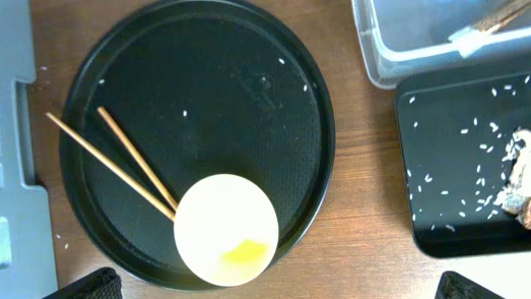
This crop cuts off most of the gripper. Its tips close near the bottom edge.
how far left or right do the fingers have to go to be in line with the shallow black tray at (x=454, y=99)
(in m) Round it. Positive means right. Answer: 0.19
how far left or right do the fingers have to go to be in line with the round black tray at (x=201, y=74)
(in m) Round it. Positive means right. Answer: -0.10
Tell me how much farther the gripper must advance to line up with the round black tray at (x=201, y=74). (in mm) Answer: 356
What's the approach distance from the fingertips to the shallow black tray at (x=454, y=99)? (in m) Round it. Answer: 0.29
